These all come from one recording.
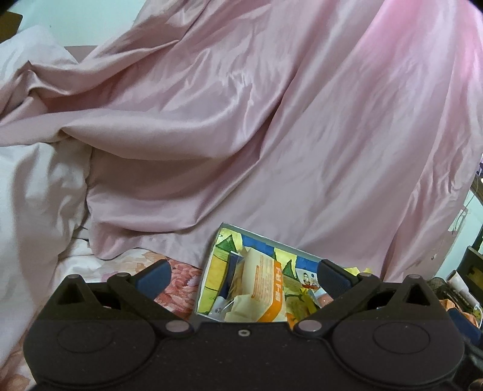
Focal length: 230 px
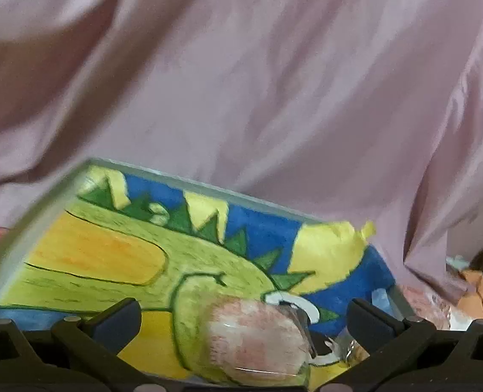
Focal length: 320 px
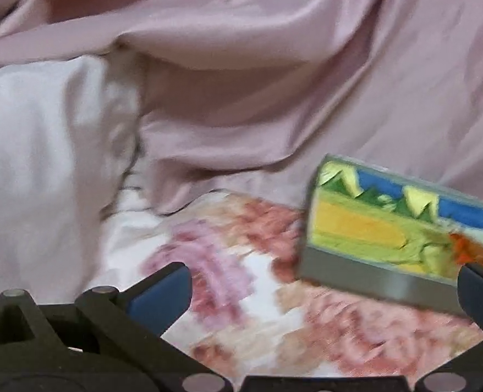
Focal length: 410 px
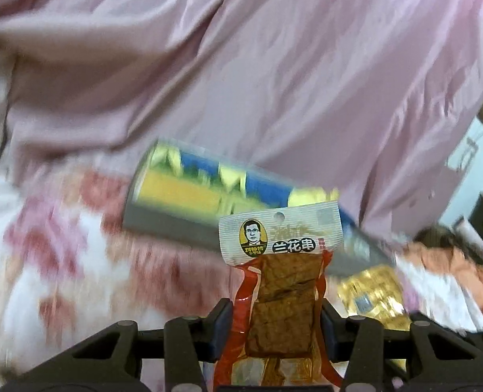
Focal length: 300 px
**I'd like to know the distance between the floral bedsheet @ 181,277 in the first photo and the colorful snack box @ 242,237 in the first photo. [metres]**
0.18

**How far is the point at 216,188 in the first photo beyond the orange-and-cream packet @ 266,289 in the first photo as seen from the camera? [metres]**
0.13

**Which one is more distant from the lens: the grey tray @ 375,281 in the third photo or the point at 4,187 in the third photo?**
grey tray @ 375,281 in the third photo

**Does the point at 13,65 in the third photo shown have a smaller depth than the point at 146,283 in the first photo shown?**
No

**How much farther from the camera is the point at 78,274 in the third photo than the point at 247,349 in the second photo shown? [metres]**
0.12

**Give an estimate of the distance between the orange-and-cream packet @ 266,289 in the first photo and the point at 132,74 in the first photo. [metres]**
0.40

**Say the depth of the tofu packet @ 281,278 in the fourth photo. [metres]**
0.15

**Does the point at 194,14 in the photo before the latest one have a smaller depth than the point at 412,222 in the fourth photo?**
Yes

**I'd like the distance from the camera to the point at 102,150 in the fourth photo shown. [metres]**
0.41

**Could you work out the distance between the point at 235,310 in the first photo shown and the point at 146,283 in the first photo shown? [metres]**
0.14

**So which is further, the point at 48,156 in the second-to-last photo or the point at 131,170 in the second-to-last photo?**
point at 131,170 in the second-to-last photo

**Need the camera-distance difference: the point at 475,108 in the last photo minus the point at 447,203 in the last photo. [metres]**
-0.31

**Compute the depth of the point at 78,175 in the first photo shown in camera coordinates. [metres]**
0.23

